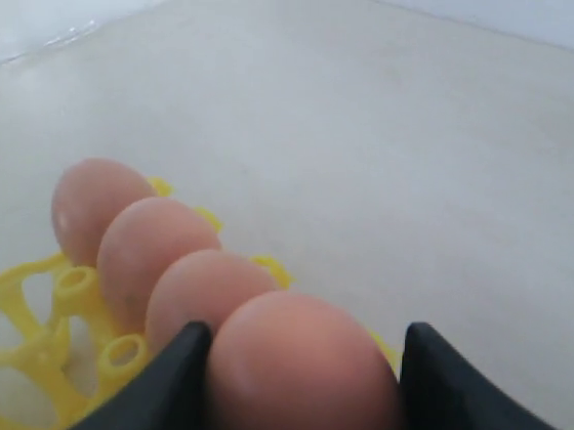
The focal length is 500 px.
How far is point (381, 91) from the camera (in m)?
0.35
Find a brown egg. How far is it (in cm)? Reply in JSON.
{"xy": [305, 415], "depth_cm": 8.7}
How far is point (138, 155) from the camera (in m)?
0.35
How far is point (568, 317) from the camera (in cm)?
18.7
